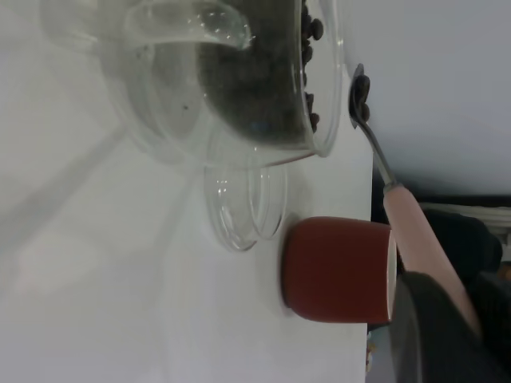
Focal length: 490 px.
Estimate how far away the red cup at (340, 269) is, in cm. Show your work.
Actual size ≈ 9.3 cm
Opposite edges: (281, 267), (396, 272)
Apparent size = √((396 - 281)² + (272 - 267)²) = 115 px
Depth = focal length × actual size / apparent size = 490 × 9.3 / 115 = 39.6 cm
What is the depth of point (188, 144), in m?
0.271
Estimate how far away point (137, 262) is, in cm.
23.0
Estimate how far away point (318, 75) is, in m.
0.254
